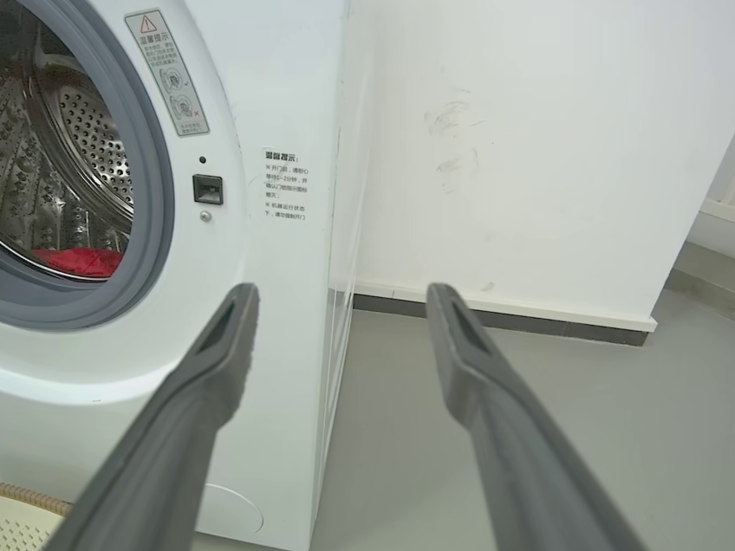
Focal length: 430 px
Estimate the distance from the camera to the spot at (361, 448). 71.2 centimeters
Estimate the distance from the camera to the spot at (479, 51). 78.5 centimeters
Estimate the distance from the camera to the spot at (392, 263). 100.8 centimeters
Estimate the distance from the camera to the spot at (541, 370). 93.4 centimeters
